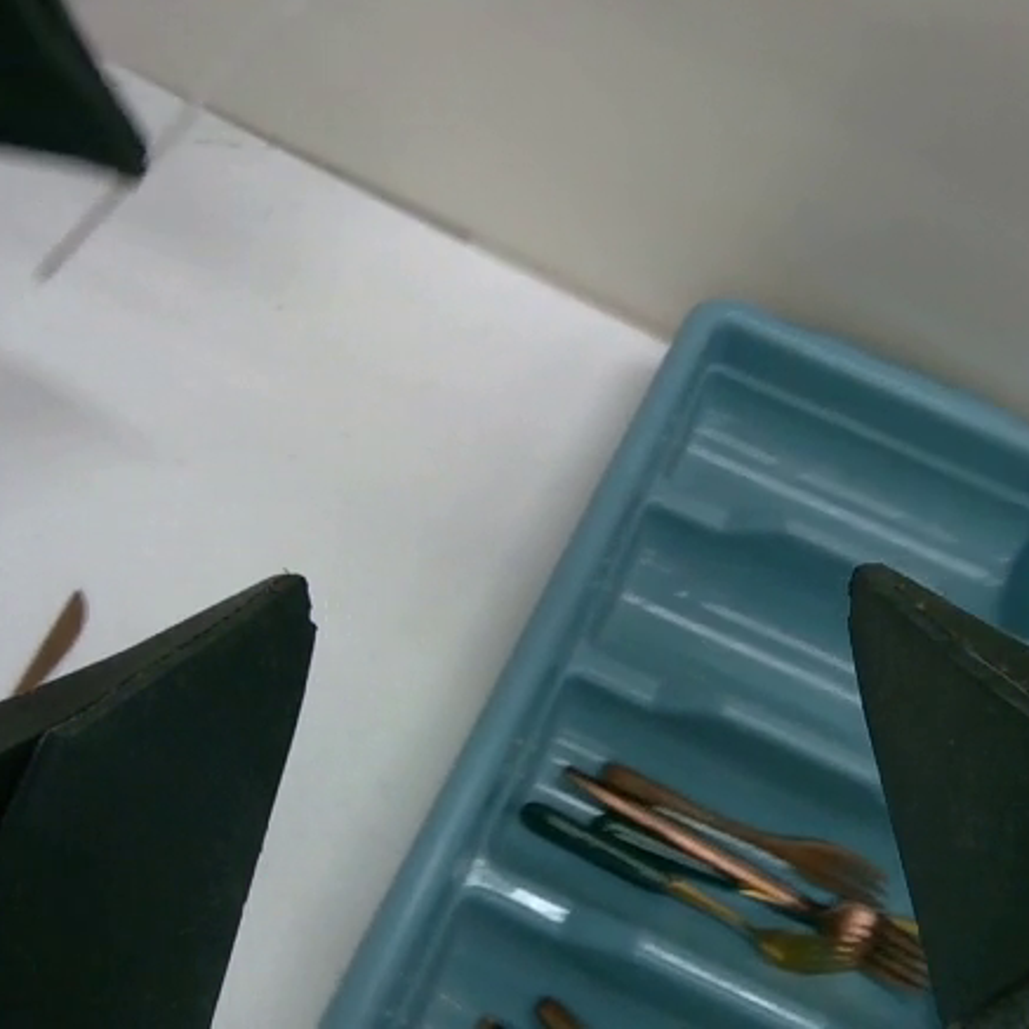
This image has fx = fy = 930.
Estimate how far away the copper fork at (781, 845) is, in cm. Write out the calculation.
True size: about 15.7 cm
Endpoints: (604, 767), (882, 890)
Apparent size = sqrt((882 - 604)^2 + (890 - 767)^2) = 304 px
Depth = focal length * true size / apparent size = 930 * 15.7 / 304 = 48.0 cm
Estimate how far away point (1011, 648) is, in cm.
10.4
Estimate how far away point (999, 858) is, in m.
0.09
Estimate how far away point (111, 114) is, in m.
0.38
